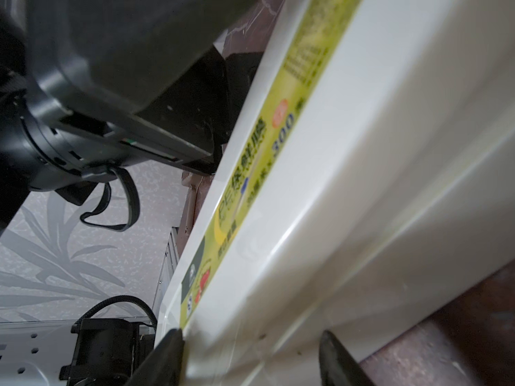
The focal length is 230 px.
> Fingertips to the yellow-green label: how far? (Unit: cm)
Approx. 10.3 centimetres.
